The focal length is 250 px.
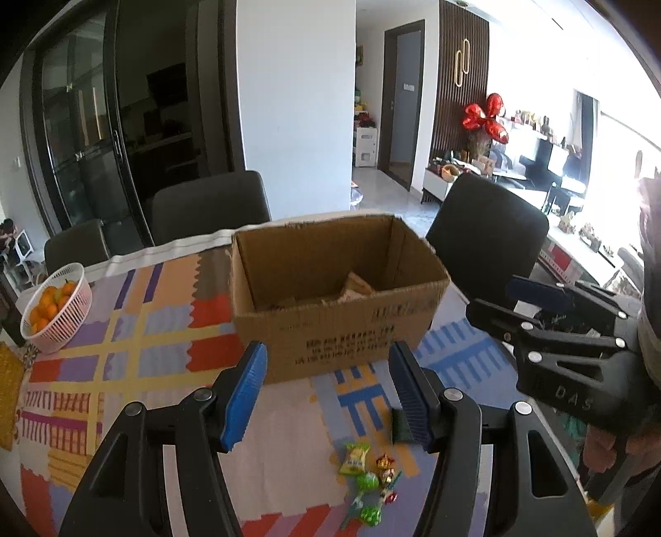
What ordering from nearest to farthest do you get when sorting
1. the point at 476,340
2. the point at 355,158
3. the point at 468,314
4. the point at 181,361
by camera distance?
1. the point at 468,314
2. the point at 181,361
3. the point at 476,340
4. the point at 355,158

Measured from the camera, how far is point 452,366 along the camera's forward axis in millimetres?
333

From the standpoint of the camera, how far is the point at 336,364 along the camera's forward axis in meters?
0.32

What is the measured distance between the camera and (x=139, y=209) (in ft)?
4.02

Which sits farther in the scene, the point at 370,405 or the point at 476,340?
the point at 476,340

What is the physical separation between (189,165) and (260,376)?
3.38 m

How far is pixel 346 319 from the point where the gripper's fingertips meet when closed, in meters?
0.12

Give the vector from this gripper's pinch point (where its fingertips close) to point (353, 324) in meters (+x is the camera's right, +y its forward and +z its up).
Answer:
(0.027, 0.128, -0.010)

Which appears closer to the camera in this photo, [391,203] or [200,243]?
[200,243]

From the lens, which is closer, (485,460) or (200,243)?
(485,460)

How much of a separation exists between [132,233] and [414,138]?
276.4 centimetres

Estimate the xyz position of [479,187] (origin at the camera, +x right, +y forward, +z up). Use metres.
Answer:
(0.487, 0.669, 0.300)

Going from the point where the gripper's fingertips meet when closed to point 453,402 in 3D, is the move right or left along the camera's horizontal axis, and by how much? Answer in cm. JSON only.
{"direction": "right", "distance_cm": 4.2}

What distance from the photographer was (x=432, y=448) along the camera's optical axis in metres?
0.06

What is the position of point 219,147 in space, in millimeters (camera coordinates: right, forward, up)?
(-612, 1213, 764)

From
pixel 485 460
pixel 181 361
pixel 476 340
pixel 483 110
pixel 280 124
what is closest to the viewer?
pixel 485 460

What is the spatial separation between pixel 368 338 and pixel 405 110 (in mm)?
3481

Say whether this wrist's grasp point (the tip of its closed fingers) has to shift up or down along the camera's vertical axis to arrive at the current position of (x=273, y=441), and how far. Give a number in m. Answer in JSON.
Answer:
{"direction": "down", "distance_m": 0.160}

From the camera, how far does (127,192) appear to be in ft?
3.69

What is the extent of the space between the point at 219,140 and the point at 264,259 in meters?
1.24

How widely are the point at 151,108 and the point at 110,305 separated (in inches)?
134.01

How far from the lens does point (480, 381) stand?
31.0cm

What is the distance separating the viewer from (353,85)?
1.04m

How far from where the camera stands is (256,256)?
0.34 m

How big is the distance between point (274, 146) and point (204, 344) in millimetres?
1145

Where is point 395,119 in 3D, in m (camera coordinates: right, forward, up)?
(0.937, 2.911, 2.224)

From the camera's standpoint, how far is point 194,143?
4.109ft
